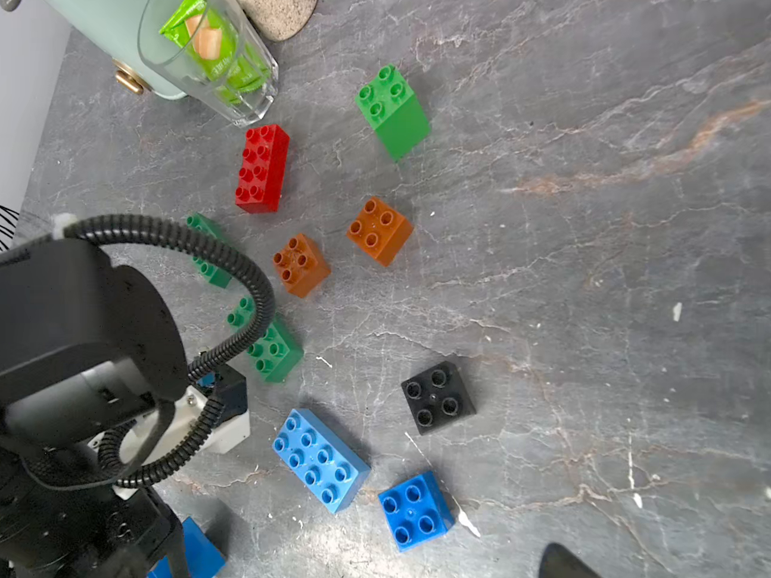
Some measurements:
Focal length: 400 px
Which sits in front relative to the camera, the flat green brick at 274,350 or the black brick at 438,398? The black brick
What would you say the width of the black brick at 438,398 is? About 3.5cm
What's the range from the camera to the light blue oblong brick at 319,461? About 26.0cm
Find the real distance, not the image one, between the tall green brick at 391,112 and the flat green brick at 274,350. About 17.0cm
